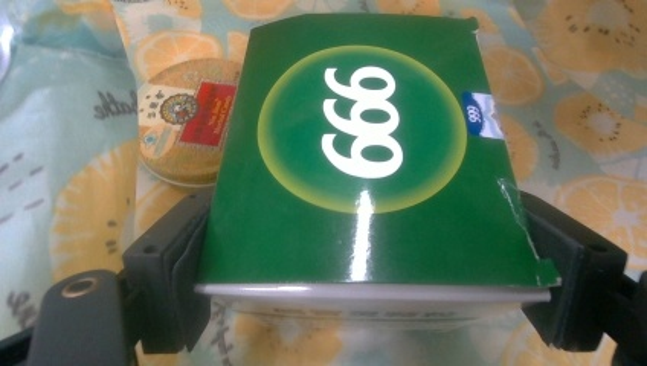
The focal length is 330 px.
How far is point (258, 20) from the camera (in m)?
0.213
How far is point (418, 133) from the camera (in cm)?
7.6
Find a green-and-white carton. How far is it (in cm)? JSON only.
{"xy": [366, 229], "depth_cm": 6.6}
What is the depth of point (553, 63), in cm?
20.8
